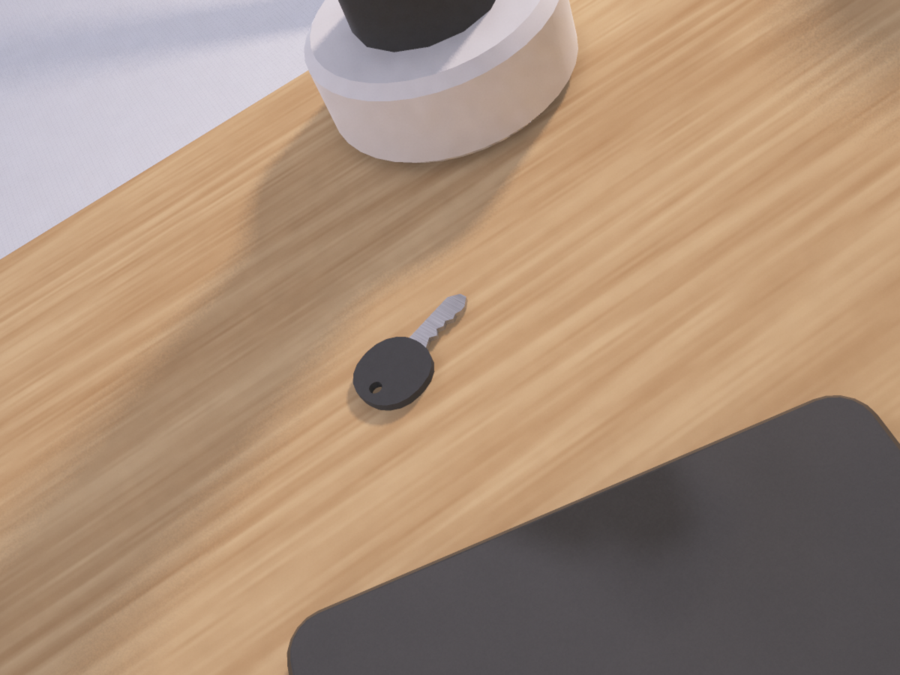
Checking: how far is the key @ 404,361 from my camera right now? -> 10.6 inches
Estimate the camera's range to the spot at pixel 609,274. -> 10.6 inches
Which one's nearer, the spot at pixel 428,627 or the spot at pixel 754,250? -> The spot at pixel 428,627
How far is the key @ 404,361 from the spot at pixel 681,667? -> 4.6 inches
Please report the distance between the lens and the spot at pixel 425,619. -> 8.4 inches
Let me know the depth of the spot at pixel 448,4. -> 11.6 inches
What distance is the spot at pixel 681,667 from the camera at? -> 7.5 inches
